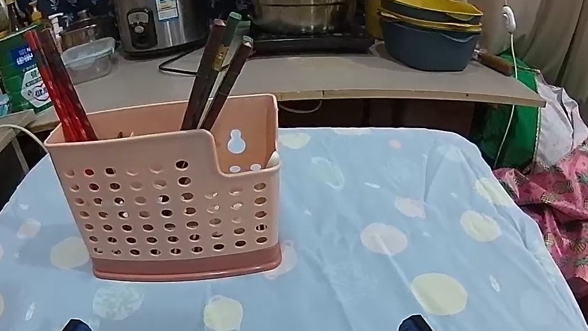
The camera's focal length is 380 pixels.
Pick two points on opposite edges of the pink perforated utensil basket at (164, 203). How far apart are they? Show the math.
True size ≈ 15.8 cm
Opposite edges: (158, 104), (175, 280)
Size in pixels = √((175 - 158)² + (280 - 104)²) = 177 px
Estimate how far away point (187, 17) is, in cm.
82.6
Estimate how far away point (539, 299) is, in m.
0.28
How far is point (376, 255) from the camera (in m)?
0.34
